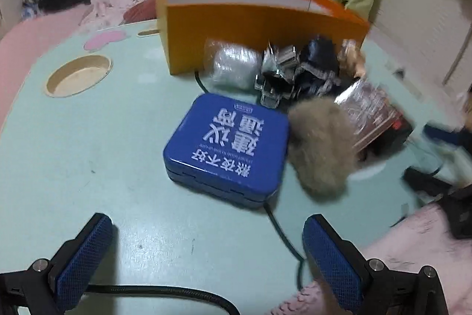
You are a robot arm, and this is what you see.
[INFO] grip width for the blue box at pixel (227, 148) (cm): 7.2
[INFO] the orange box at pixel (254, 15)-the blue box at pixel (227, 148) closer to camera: blue box
